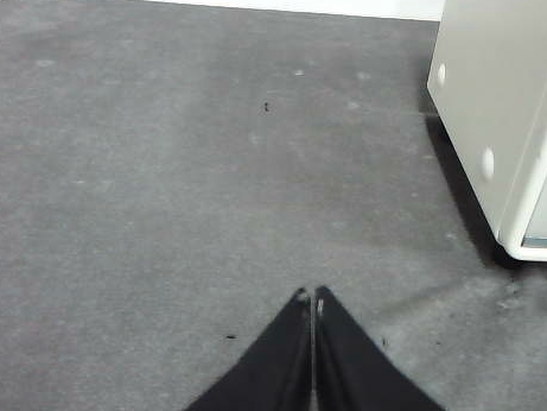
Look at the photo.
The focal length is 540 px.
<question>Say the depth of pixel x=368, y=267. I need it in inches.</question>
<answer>Approximately 11.8in</answer>
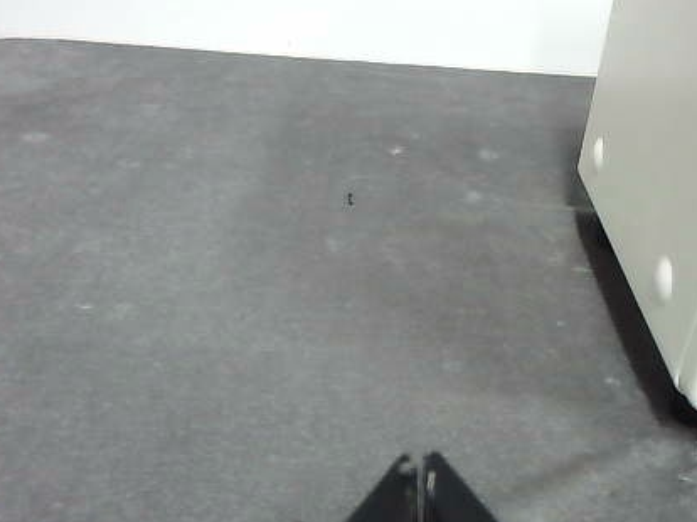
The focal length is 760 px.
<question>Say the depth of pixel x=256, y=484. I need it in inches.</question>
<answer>Approximately 10.5in</answer>
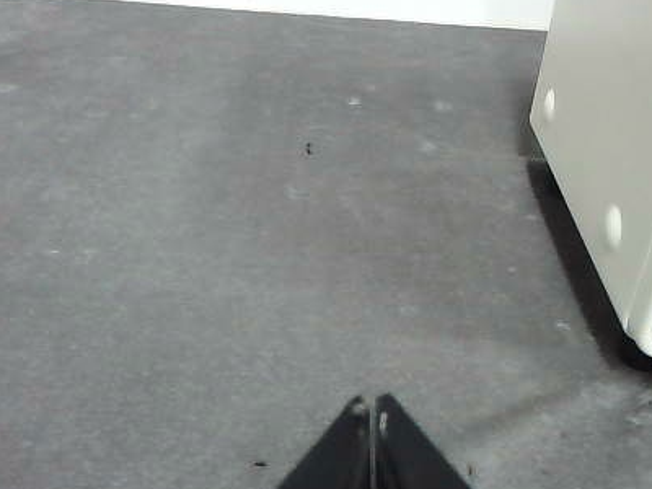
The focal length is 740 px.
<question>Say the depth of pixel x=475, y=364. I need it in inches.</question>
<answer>Approximately 11.8in</answer>
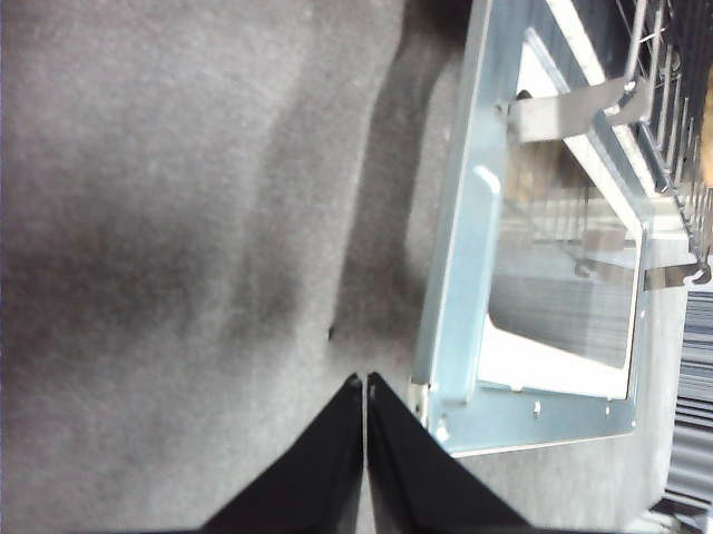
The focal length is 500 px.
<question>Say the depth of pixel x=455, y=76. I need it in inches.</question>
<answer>Approximately 8.8in</answer>
